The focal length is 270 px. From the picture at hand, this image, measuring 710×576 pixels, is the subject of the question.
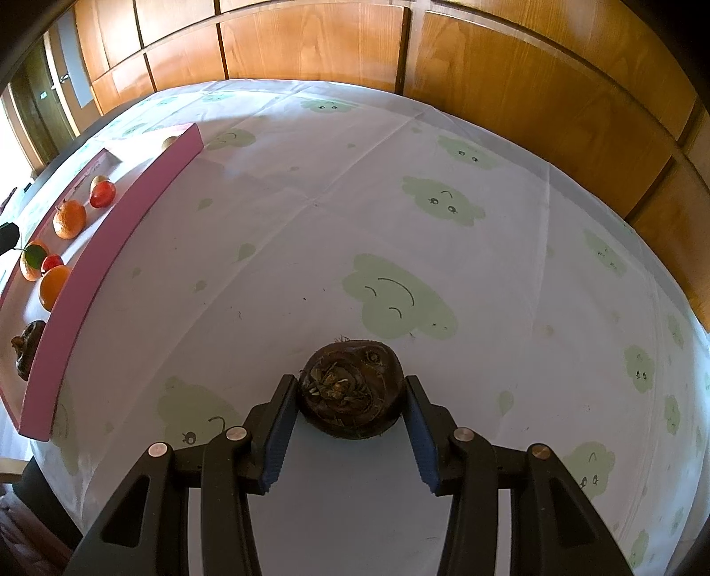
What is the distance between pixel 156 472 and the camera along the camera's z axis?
0.171 feet

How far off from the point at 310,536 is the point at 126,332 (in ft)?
0.501

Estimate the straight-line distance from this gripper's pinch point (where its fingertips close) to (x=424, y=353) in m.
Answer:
0.040

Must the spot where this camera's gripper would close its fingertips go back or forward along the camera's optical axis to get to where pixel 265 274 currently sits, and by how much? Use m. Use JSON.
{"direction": "forward", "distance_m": 0.020}

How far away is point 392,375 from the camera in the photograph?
107 millimetres

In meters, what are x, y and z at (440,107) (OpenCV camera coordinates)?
(0.124, -0.276, 0.280)

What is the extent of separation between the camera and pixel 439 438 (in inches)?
2.92

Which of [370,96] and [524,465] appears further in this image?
[370,96]

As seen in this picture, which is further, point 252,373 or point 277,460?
point 252,373

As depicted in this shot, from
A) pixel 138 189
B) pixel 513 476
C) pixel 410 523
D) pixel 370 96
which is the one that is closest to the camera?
pixel 513 476

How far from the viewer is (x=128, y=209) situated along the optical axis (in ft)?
0.480

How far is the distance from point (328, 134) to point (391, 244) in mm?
145

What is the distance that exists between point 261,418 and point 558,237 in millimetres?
255

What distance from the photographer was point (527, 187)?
0.681ft

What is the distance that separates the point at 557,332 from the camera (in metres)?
0.143

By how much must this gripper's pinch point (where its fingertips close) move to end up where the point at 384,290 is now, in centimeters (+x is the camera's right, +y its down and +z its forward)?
(1.8, -4.7, 2.0)

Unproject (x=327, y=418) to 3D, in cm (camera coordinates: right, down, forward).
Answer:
(-0.9, 4.2, 10.1)

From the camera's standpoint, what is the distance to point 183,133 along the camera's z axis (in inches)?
6.83

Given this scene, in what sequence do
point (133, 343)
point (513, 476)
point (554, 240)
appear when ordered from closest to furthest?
1. point (513, 476)
2. point (133, 343)
3. point (554, 240)

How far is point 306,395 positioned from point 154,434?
0.090 meters

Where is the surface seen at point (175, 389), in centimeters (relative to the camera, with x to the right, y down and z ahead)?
(-9.0, 4.2, 11.6)

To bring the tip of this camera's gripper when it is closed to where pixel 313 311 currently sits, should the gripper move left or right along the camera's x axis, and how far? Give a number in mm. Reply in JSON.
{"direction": "left", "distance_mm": 20}

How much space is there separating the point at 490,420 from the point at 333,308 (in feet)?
0.336

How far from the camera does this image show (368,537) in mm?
92

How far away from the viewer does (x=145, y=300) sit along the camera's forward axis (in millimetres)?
136

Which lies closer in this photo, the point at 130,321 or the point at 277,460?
the point at 277,460

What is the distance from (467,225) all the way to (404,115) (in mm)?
177
